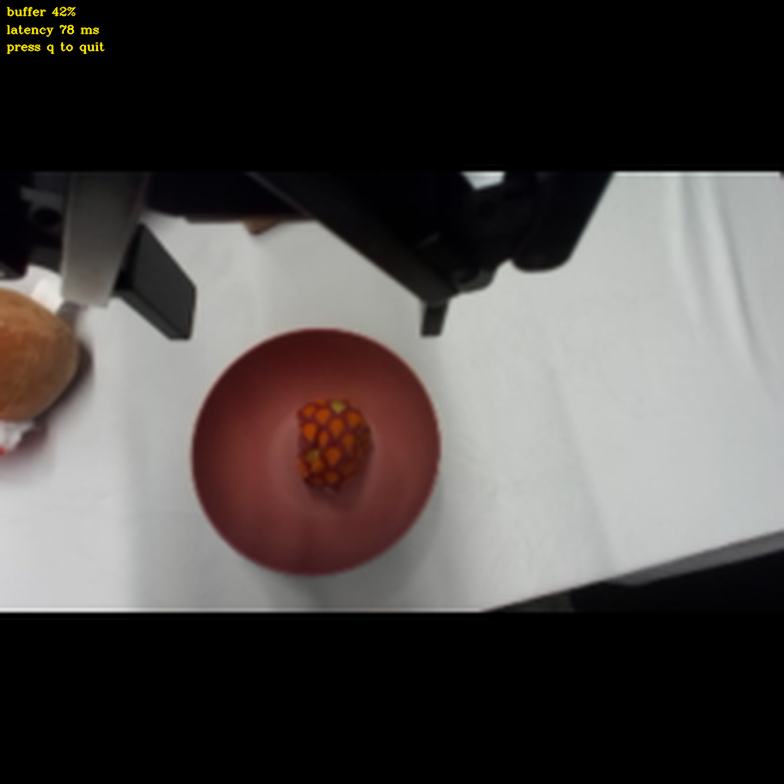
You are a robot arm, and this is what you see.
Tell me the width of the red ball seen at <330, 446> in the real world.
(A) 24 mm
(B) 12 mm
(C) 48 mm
C
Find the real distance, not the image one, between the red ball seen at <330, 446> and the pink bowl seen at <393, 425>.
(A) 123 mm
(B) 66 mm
B
